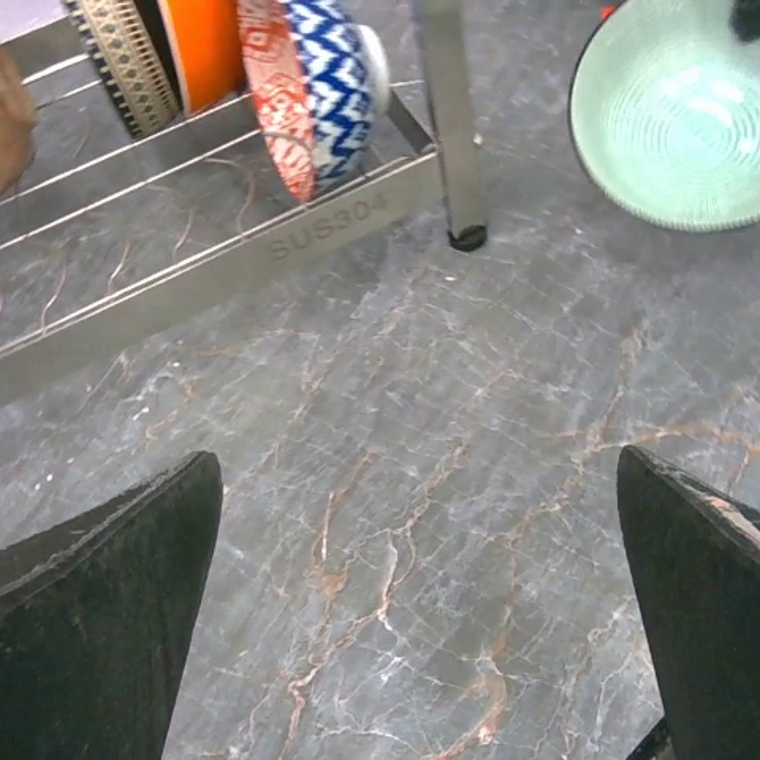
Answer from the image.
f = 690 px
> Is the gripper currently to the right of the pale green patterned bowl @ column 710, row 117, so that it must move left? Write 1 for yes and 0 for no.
0
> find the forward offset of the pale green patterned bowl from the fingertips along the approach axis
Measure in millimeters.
Roughly 209 mm.
